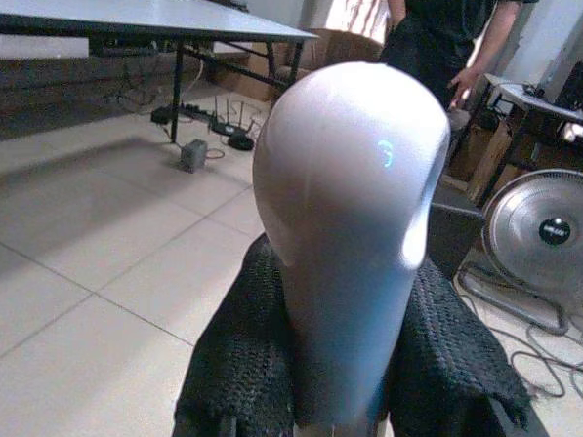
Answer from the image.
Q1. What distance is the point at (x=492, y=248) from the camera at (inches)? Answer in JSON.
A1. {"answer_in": 52.6}

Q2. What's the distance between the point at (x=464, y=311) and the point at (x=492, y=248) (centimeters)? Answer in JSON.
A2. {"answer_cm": 143.2}

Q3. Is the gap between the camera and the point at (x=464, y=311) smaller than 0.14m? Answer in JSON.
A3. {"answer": true}

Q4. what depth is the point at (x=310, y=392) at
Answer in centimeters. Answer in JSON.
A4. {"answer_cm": 6.7}

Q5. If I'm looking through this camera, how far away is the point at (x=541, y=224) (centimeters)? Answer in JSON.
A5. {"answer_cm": 125.9}

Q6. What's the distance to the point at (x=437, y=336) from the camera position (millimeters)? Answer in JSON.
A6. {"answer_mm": 61}

